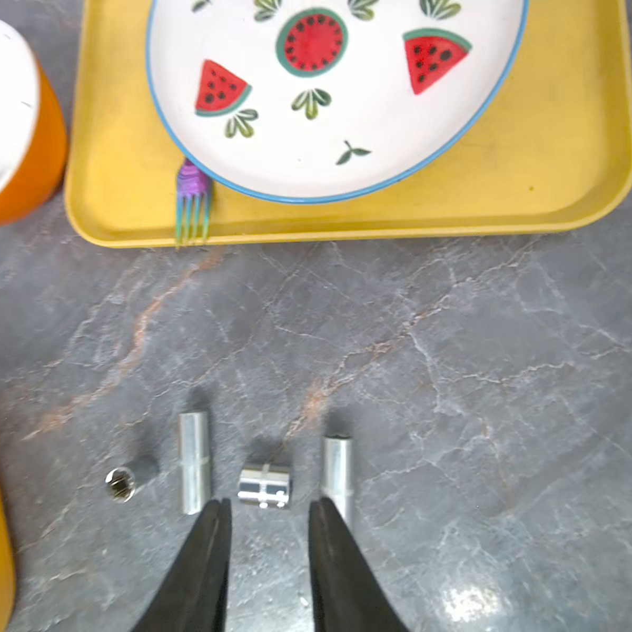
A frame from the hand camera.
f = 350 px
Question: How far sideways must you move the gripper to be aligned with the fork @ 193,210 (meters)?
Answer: left 0.048 m

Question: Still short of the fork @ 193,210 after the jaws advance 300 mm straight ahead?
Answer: no

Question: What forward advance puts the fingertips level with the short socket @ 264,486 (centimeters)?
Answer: 5.9 cm

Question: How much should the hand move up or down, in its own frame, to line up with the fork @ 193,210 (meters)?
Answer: up 0.045 m

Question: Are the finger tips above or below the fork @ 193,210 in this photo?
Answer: below

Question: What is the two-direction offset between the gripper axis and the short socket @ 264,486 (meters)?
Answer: left 0.003 m and down 0.062 m

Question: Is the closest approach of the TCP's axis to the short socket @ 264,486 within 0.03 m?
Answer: no

